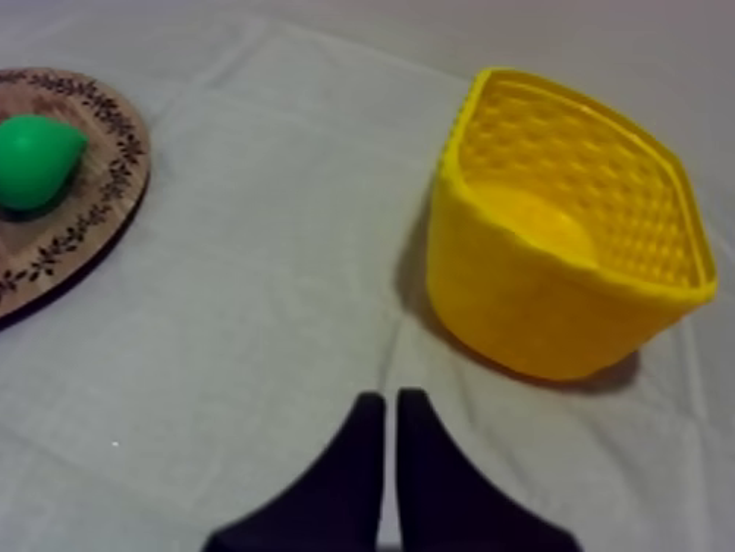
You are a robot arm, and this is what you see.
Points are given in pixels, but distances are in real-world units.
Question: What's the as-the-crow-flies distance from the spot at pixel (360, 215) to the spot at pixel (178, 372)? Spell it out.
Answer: one hundred seventy-nine millimetres

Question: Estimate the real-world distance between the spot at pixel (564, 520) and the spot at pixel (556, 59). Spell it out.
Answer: four hundred eighty-six millimetres

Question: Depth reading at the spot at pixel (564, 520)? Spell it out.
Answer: two hundred seventy-nine millimetres

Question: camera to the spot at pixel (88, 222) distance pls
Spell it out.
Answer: three hundred thirty-two millimetres

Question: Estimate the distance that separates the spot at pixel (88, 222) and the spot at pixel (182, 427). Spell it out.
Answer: one hundred fifty-two millimetres

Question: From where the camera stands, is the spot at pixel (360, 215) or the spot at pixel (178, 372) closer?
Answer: the spot at pixel (178, 372)

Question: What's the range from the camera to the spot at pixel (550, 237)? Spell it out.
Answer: four hundred forty-five millimetres

